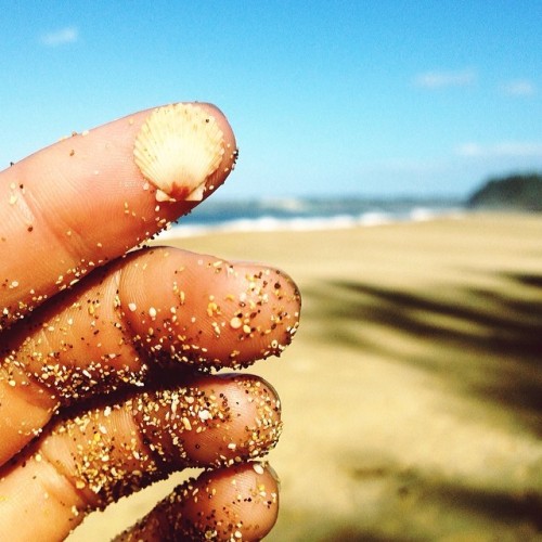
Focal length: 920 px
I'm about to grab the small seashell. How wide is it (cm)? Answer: About 1.3 centimetres.
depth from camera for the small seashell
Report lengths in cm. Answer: About 14.2 centimetres.
